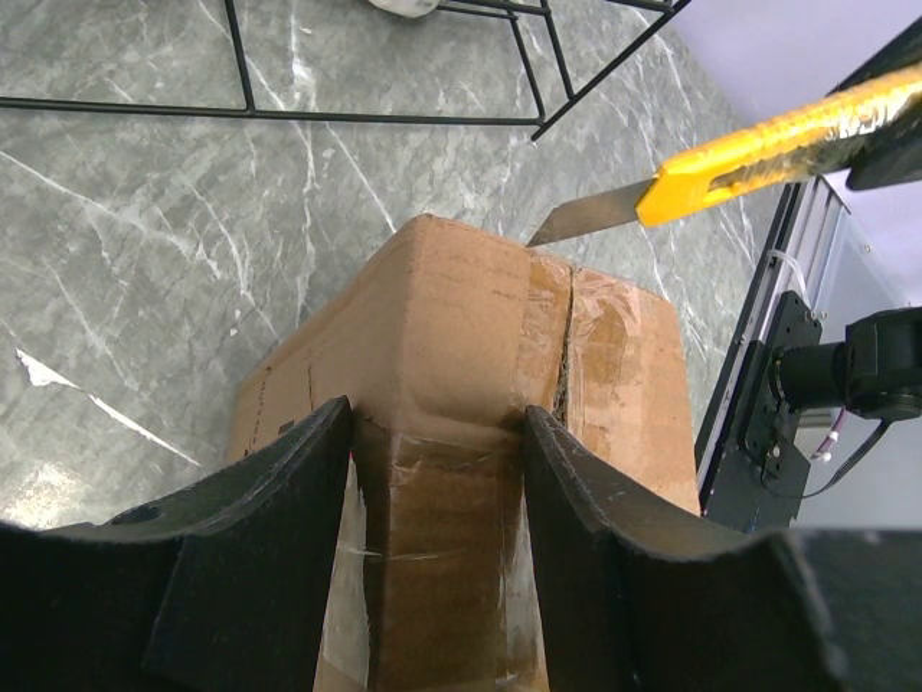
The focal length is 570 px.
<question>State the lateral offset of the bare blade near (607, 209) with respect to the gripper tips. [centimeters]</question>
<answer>That's 4.5cm right.</answer>
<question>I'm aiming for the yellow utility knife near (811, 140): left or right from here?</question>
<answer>Right, judging by the image.</answer>
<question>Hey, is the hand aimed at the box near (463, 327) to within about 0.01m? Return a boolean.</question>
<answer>false</answer>
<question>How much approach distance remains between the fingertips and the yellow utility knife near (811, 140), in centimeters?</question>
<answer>Still 4.2cm.</answer>
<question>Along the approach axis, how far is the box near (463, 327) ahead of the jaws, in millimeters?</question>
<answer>That'd be 10mm.</answer>
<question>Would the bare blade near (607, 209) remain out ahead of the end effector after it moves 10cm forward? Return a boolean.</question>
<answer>false</answer>
